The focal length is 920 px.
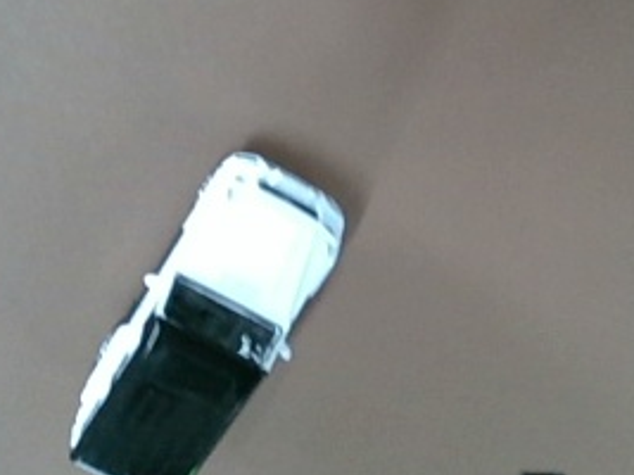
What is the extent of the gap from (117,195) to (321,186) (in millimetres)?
76

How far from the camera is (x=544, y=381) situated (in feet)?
1.207

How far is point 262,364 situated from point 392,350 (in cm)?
7.0

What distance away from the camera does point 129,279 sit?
357 millimetres

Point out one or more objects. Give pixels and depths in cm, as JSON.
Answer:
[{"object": "jeep", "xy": [205, 328], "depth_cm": 31.0}]

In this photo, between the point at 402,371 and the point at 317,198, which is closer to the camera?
the point at 317,198

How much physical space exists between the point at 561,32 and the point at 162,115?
14.1cm

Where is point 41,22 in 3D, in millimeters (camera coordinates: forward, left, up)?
(312, 95, 74)

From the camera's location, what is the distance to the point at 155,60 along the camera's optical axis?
1.037 ft

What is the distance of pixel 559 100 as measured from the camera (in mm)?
315

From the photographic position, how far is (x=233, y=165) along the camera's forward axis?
12.29 inches

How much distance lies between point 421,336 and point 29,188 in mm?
159

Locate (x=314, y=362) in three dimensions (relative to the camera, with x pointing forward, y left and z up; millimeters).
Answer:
(370, 1, -49)

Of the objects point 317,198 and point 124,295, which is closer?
point 317,198

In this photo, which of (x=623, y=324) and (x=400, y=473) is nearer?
(x=623, y=324)

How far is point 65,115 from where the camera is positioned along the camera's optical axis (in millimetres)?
327

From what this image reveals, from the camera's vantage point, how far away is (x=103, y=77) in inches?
12.59

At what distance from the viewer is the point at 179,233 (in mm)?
346
